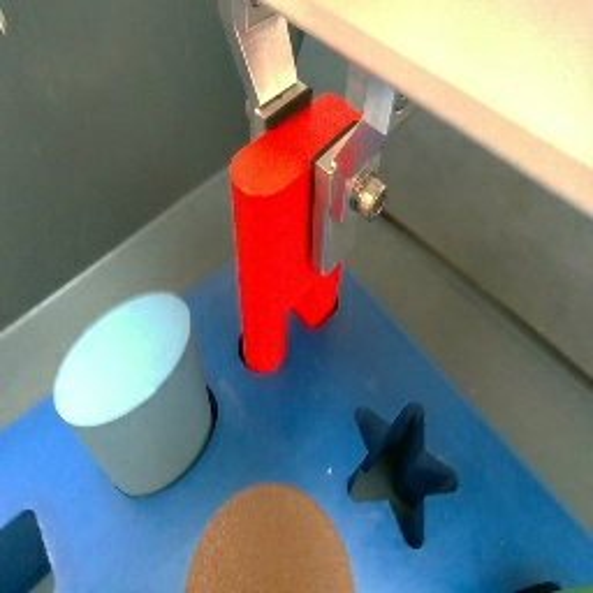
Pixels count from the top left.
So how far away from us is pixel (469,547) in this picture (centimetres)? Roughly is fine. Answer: I'd estimate 13cm.
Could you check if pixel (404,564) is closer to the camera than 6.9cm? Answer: No.
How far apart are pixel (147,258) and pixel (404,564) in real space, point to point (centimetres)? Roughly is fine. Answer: roughly 22cm
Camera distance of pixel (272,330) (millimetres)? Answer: I'd say 149mm.
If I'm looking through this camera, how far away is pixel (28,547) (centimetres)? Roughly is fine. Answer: Its depth is about 14cm.
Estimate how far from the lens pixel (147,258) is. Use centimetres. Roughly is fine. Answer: It's 26cm away.
